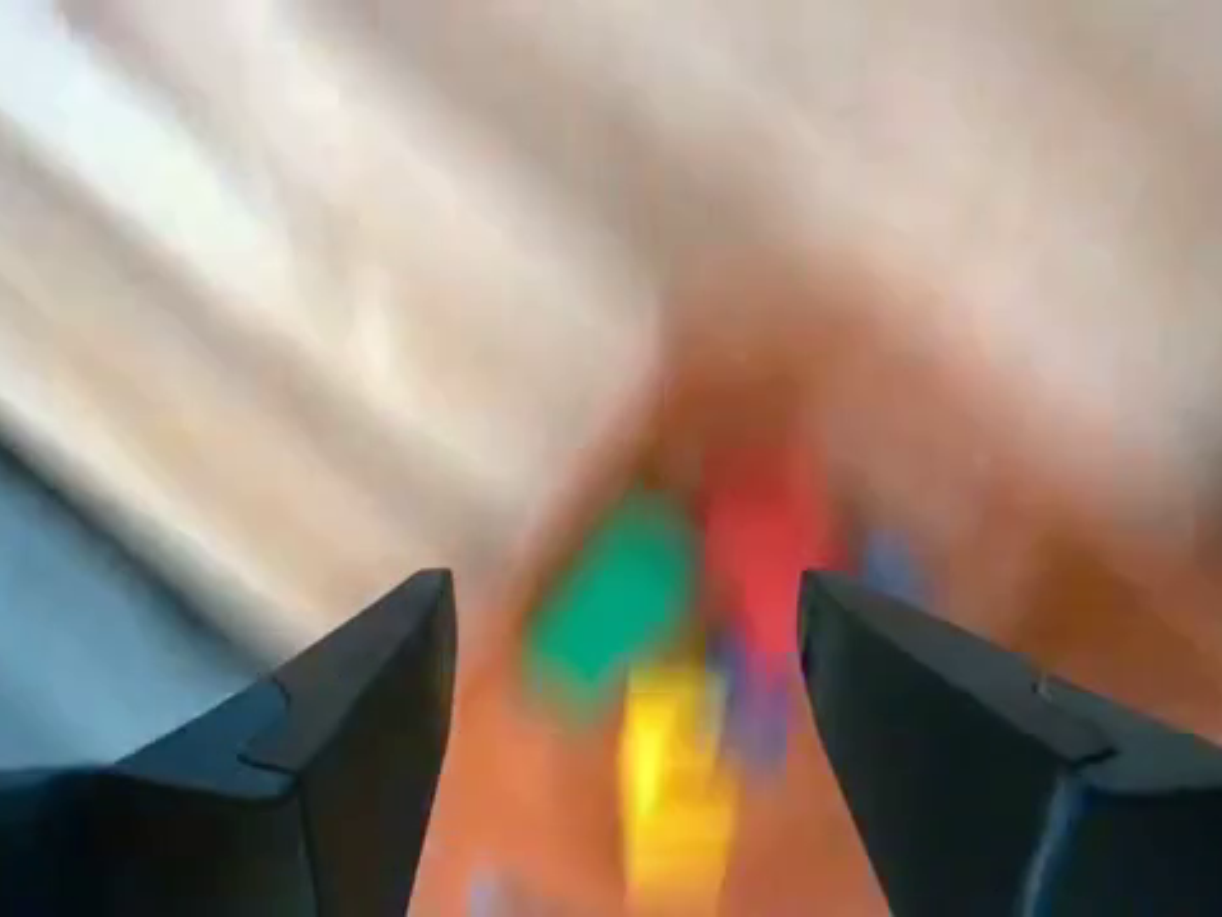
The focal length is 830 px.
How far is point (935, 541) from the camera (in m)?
0.245
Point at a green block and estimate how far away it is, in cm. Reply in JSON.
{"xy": [612, 610], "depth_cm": 24.9}
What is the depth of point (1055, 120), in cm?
20.1
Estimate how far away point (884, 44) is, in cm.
20.2
